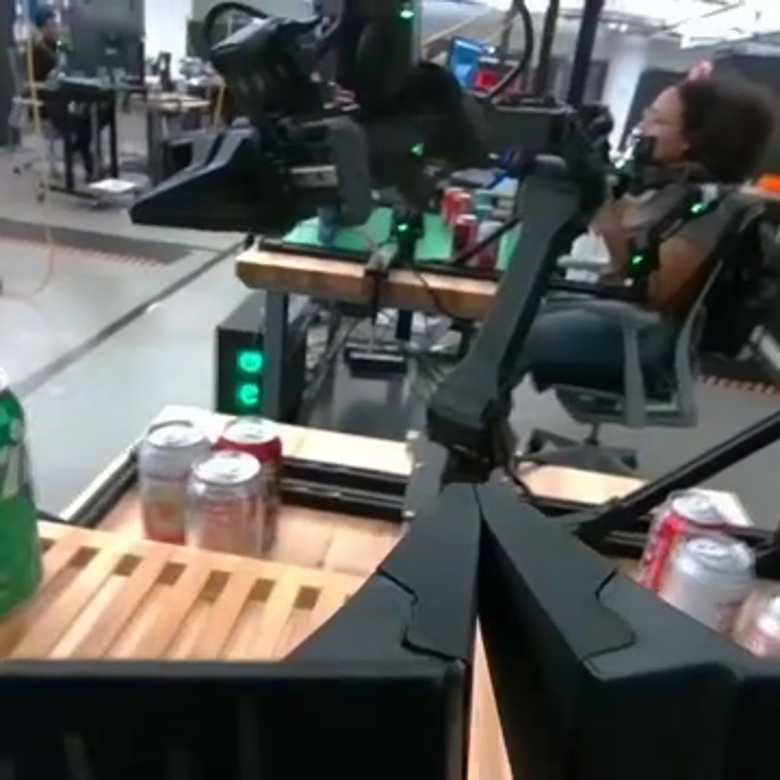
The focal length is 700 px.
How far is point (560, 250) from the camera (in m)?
0.73
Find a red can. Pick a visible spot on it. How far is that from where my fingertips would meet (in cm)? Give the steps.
Where the fingertips would meet: at (479, 518), depth ≈ 11.0 cm
Red can: at (692, 516), depth ≈ 63.5 cm
Forward = object depth - fingertip depth = 63.5 - 11.0 = 52.5 cm
Right of the fingertips ≈ 24.2 cm
Down from the fingertips ≈ 9.1 cm
Distance = sqrt(forward^2 + right^2 + down^2) = sqrt(52.5^2 + 24.2^2 + 9.1^2) = 58.5 cm
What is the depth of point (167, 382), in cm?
298.9
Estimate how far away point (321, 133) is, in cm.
38.4
